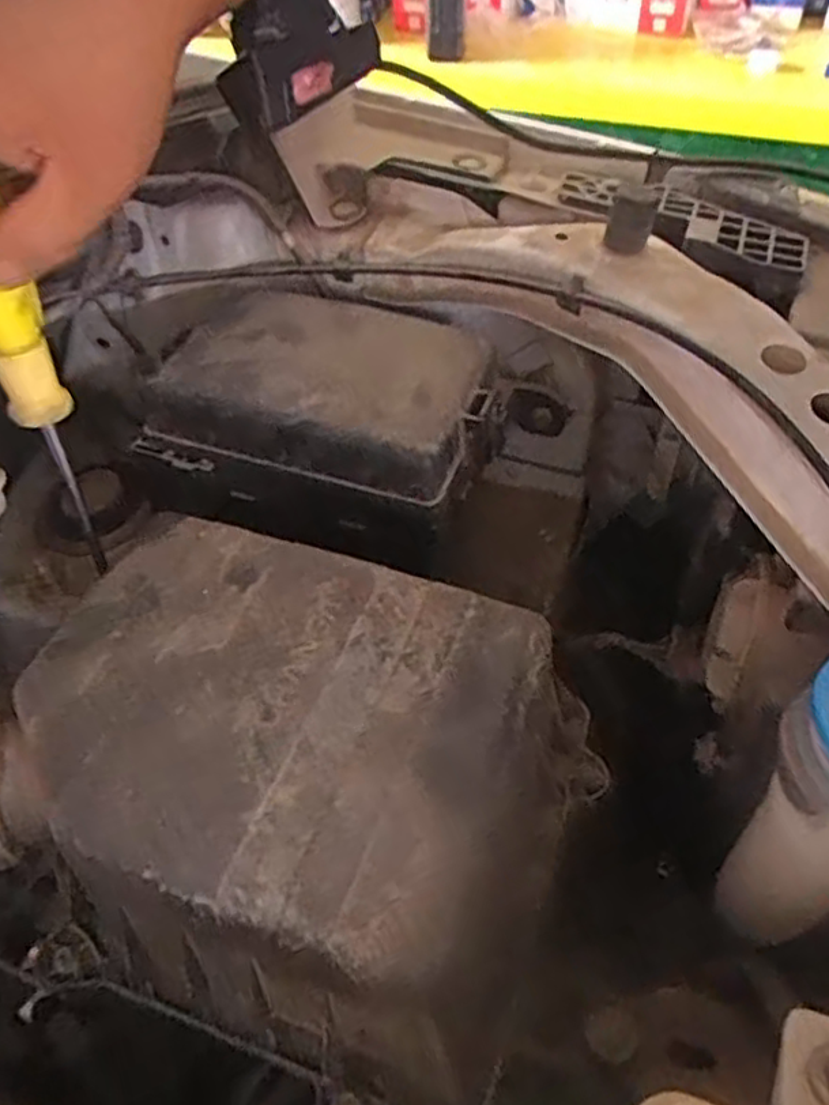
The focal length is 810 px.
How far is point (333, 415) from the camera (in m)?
0.44
